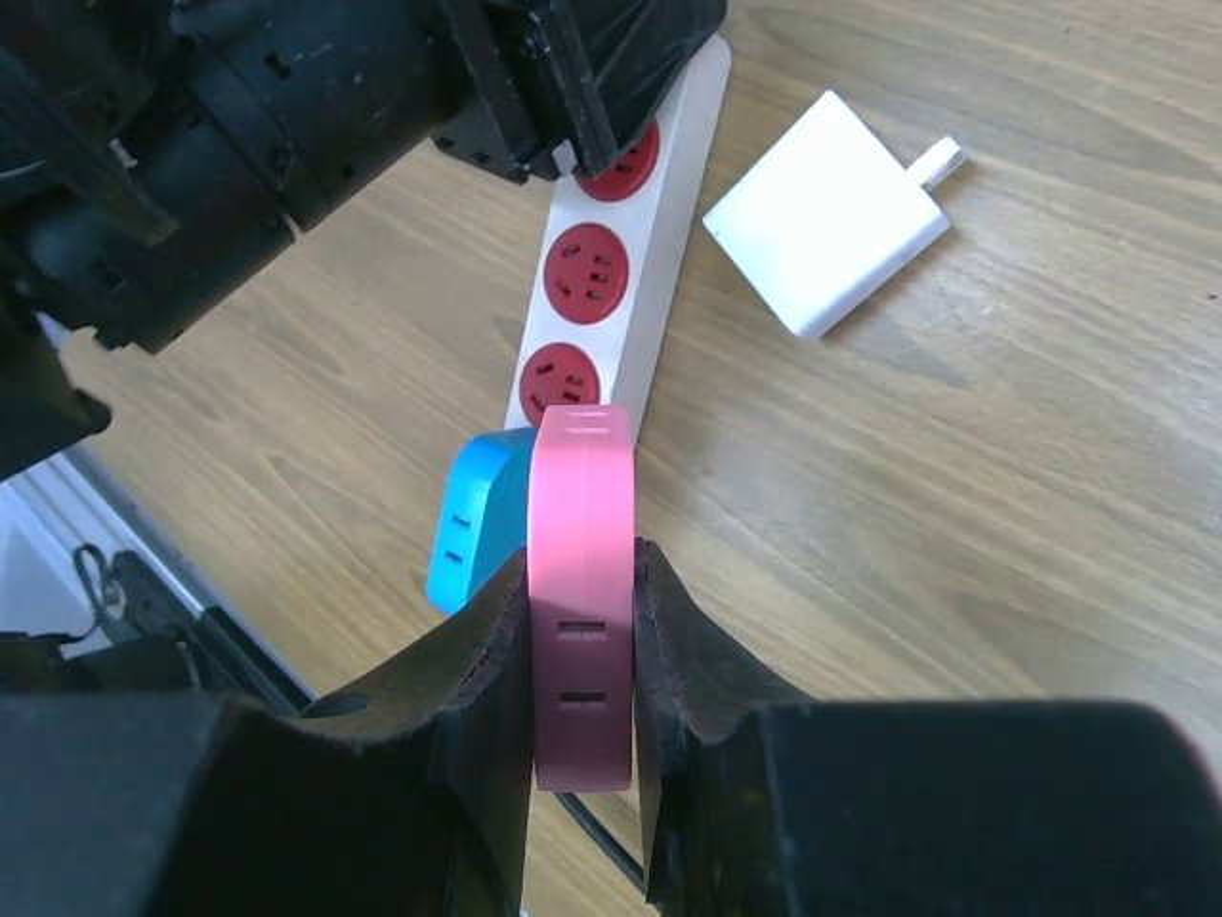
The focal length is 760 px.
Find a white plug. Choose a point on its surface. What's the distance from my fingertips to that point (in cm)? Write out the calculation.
Where the fingertips would meet: at (587, 562), depth ≈ 14.9 cm
White plug: at (825, 218), depth ≈ 22.9 cm
Ahead = object depth − fingertip depth = 22.9 − 14.9 = 8.0 cm
Right of the fingertips ≈ 7.0 cm
Down from the fingertips ≈ -9.4 cm
Distance = √(ahead² + right² + down²) = √(8.0² + 7.0² + (-9.4)²) = 14.2 cm
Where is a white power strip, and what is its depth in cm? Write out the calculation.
Position in the image: (600, 358)
Edge pixels: (550, 217), (683, 250)
Size in the image = √((683 − 550)² + (250 − 217)²) = 137 px
True size ≈ 5.1 cm
Depth = focal length × true size / size in the image = 760 × 5.1 / 137 = 28.3 cm
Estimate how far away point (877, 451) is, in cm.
25.7
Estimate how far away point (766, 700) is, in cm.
7.6
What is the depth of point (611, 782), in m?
0.125
